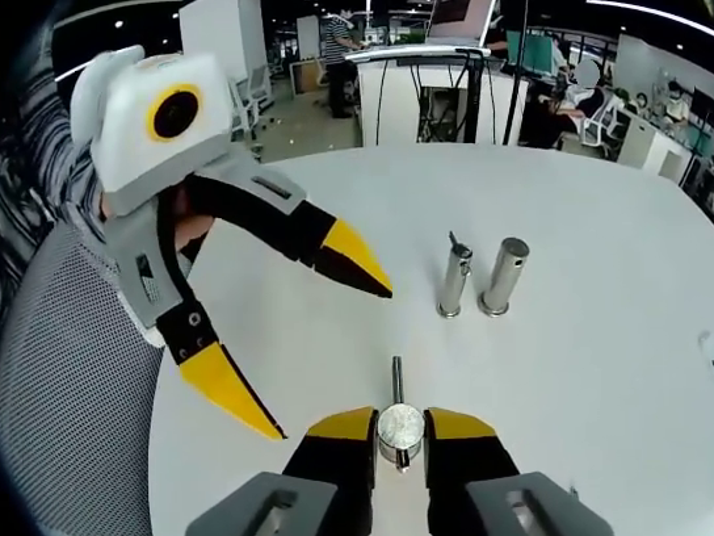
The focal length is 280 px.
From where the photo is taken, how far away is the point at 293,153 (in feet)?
7.929

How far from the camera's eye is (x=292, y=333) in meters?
0.206

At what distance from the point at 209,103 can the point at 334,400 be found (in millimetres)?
182

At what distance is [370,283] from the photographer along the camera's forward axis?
0.477 feet

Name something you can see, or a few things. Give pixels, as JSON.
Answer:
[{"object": "cotter pin", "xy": [395, 376]}]

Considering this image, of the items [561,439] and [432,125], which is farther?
[432,125]

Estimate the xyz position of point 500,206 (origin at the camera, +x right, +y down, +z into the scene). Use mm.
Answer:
(167, -75, 291)

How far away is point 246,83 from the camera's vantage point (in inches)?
102.31

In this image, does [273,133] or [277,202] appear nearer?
[277,202]

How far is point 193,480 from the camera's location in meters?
0.126

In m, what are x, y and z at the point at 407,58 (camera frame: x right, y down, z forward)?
(0.074, -0.359, 0.369)

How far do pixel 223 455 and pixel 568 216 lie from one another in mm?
431

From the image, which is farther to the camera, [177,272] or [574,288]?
[574,288]

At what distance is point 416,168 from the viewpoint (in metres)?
0.365

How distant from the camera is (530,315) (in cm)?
18.9

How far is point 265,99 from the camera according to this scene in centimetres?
342.0

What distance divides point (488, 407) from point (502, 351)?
4.4cm

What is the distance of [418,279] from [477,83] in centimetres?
62.3
